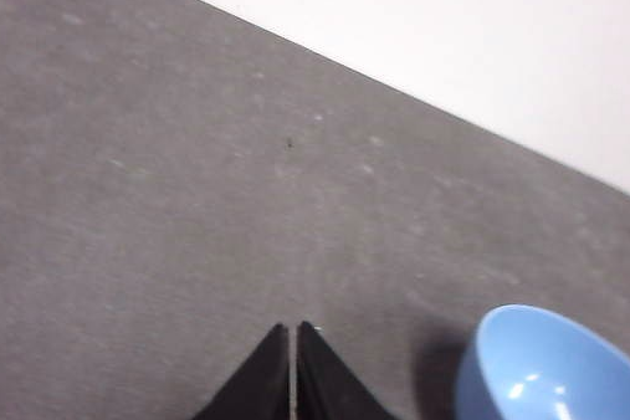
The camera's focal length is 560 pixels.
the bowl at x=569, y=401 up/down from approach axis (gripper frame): 14.6 cm down
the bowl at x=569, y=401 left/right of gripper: right
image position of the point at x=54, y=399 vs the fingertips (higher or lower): lower
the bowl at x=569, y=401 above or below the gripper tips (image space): below
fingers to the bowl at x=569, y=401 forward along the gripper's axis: 15.6 cm
